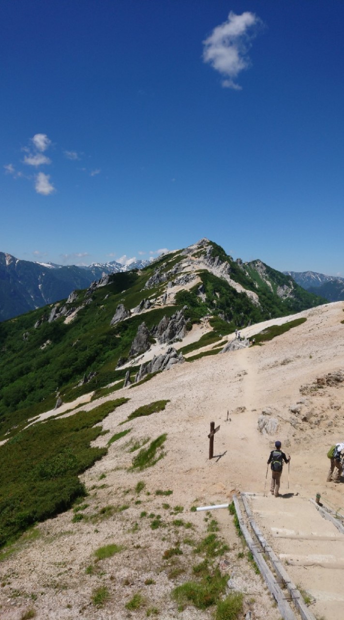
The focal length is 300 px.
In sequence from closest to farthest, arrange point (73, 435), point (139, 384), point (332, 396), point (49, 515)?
point (49, 515), point (332, 396), point (73, 435), point (139, 384)

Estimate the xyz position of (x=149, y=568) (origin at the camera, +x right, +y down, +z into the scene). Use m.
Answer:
(-0.87, 10.17, 11.96)

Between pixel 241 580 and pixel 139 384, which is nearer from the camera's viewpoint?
pixel 241 580

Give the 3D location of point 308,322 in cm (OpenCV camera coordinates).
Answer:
(2211, 208, 4931)

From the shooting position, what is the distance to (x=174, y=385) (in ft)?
134

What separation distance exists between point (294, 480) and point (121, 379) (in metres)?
60.8

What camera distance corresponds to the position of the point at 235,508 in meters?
14.2

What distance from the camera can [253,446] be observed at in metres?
20.8

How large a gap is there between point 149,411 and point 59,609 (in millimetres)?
22678

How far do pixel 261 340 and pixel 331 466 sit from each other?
109 feet

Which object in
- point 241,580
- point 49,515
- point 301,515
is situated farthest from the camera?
point 49,515

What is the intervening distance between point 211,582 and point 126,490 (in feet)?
33.5

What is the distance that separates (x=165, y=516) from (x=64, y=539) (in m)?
5.45

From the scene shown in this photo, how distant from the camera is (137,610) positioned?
398 inches

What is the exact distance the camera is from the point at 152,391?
42094mm

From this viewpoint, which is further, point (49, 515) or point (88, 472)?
point (88, 472)

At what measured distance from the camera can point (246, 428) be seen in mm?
23406

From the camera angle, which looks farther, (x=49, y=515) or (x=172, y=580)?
(x=49, y=515)

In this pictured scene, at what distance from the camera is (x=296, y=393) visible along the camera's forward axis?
2586 cm

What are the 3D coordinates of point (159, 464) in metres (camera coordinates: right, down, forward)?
(-0.89, 10.96, 21.56)

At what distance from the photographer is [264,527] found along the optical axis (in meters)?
12.5

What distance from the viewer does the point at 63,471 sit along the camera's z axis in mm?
24906

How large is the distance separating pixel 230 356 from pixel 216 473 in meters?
27.6
